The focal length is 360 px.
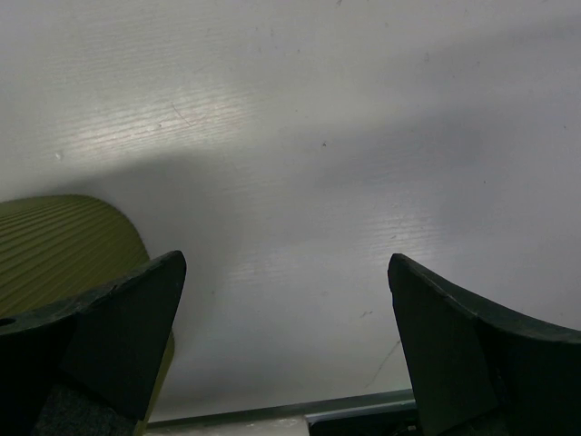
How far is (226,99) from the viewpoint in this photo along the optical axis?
264 mm

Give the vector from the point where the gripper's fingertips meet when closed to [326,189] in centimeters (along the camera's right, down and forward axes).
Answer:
(2.8, -4.0, 13.5)

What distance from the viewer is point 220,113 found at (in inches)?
10.54

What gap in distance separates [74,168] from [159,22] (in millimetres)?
132

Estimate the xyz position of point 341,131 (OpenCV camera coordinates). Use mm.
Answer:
(33, -64, 271)

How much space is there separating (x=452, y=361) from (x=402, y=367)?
28.0 centimetres

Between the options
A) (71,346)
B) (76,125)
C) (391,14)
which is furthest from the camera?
(76,125)

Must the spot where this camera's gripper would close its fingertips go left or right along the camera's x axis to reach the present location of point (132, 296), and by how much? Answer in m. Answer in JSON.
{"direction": "left", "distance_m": 0.043}

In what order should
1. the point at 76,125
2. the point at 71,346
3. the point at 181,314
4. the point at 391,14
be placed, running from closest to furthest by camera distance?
1. the point at 71,346
2. the point at 391,14
3. the point at 76,125
4. the point at 181,314

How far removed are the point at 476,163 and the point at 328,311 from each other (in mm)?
174

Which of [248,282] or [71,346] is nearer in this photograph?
[71,346]

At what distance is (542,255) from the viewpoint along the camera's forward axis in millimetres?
299

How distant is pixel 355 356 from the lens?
0.334m

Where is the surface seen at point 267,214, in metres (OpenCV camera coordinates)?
(-0.026, 0.000, 0.292)

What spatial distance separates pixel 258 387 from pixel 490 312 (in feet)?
1.026

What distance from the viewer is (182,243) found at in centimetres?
30.1

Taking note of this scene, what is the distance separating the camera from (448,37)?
0.250 metres

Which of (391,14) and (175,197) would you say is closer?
(391,14)

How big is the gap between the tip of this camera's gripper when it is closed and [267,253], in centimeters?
15.5

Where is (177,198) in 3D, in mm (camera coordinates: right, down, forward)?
(-98, -14, 289)

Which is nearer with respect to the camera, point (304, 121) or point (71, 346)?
point (71, 346)

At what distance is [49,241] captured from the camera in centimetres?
21.1

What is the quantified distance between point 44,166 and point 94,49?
102 mm

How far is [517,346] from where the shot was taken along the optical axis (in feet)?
0.198

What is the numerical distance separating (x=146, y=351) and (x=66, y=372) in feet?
0.128

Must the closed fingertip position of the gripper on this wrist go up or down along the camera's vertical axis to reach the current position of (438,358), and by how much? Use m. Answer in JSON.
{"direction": "down", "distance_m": 0.019}

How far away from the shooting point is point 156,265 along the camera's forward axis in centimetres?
12.5
